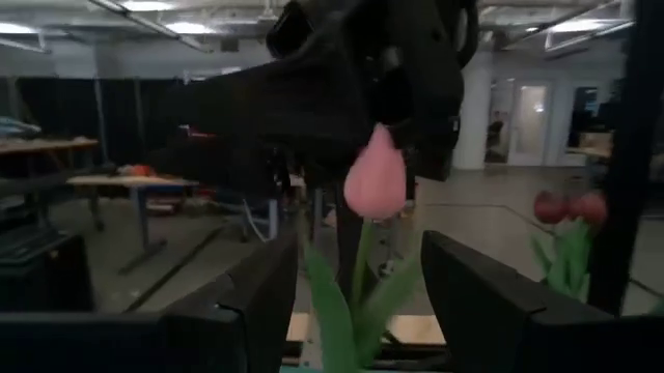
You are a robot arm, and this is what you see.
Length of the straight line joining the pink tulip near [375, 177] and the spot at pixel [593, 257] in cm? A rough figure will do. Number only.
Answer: 48
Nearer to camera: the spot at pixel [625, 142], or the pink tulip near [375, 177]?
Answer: pink tulip near [375, 177]
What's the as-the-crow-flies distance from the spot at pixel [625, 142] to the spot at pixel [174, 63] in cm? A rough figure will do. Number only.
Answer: 539
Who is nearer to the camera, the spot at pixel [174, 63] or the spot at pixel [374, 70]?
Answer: spot at pixel [374, 70]
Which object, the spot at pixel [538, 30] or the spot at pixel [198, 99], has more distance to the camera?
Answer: spot at pixel [538, 30]
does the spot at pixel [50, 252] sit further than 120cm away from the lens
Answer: Yes
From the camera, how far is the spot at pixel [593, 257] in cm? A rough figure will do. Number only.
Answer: 47
